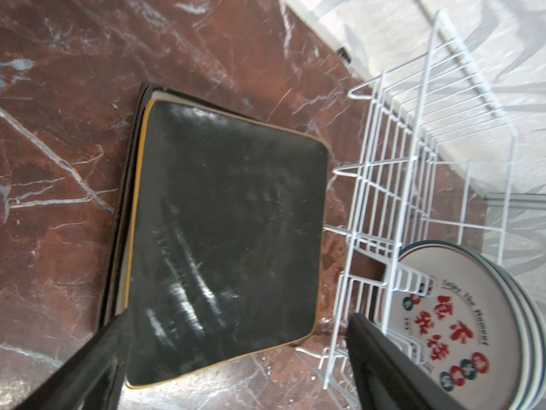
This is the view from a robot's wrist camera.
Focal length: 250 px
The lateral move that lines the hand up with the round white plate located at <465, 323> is 27.0 centimeters to the right.
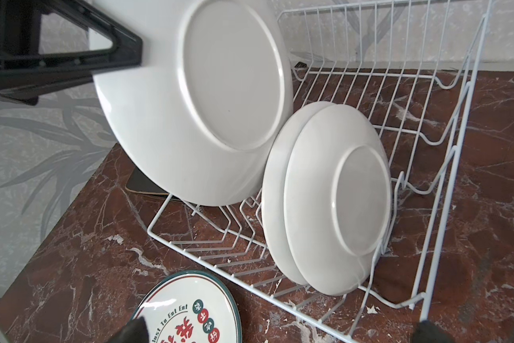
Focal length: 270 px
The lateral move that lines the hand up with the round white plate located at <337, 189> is 6.2 centimeters to the right.
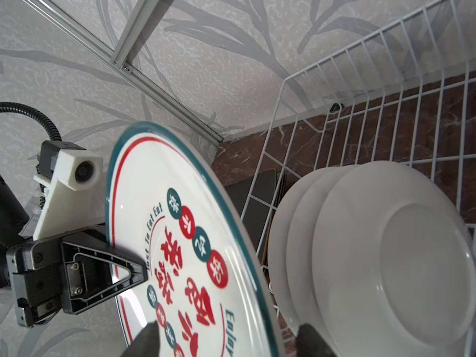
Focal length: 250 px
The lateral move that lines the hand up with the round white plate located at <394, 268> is 14.0 centimeters to the right.
